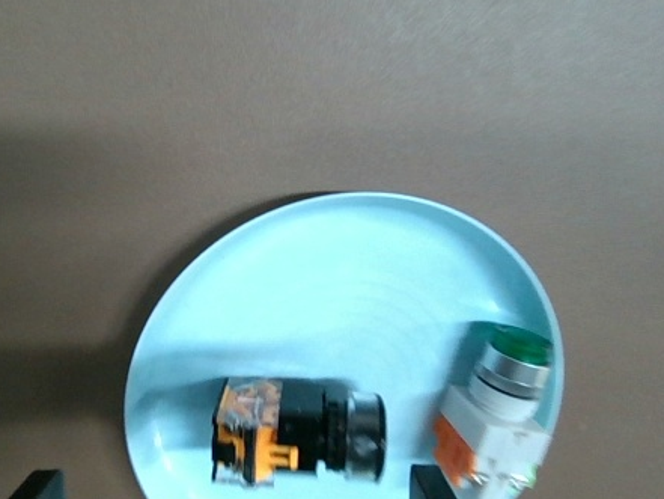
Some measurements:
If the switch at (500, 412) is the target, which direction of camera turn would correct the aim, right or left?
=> Right.
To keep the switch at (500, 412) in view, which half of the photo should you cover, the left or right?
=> Left.
